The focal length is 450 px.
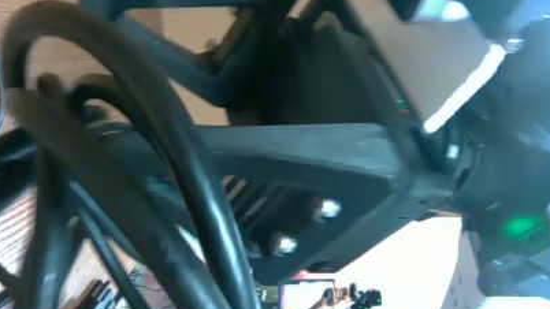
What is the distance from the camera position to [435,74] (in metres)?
0.142

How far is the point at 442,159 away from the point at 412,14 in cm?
4.5

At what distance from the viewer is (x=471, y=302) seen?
0.303m

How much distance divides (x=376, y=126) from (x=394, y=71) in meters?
0.033

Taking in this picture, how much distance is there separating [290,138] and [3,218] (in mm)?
422

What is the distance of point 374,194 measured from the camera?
0.122 meters

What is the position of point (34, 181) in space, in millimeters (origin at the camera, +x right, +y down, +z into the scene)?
(-48, 5, 86)

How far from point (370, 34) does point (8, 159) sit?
12.5 cm

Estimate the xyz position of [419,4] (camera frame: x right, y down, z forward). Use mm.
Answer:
(42, -43, 133)

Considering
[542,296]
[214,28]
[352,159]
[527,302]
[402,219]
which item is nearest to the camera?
[352,159]

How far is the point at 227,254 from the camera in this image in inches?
2.93

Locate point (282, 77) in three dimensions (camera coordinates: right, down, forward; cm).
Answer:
(0.3, -3.1, 18.0)

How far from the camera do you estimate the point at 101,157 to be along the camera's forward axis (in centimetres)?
7.5

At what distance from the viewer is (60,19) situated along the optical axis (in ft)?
0.275

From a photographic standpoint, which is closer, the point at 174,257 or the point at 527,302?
the point at 174,257

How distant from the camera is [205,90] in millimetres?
188

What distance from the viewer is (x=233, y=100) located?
0.196 meters

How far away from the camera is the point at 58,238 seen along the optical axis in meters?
0.083

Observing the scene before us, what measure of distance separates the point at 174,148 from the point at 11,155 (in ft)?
0.117

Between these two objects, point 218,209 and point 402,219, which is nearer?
point 218,209

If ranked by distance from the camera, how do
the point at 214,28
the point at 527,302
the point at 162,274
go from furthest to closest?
1. the point at 214,28
2. the point at 527,302
3. the point at 162,274

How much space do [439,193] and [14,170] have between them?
0.114 m
